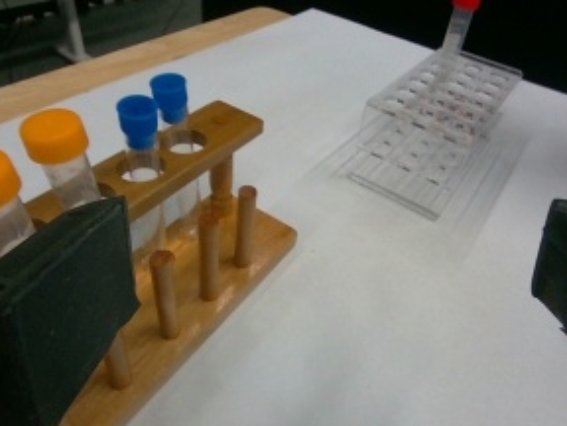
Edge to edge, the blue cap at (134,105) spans 14 mm.
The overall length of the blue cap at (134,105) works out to 22 mm.
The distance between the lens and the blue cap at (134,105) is 176 mm.
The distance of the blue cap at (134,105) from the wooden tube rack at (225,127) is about 67 mm.
